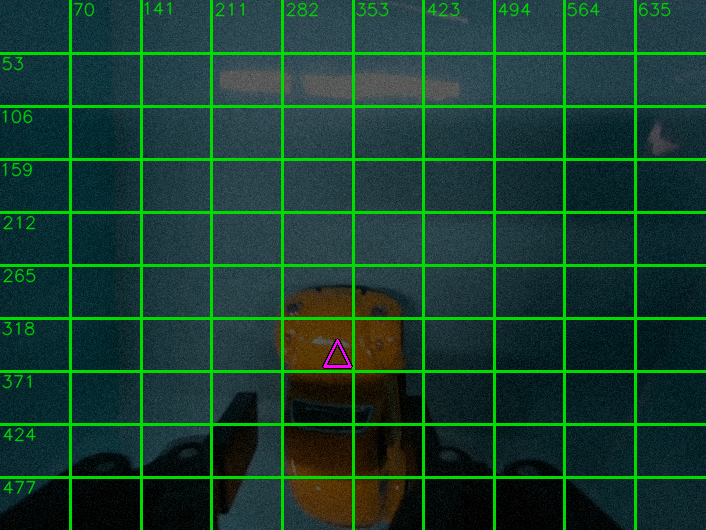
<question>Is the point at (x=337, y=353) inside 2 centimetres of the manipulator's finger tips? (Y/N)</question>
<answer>N</answer>
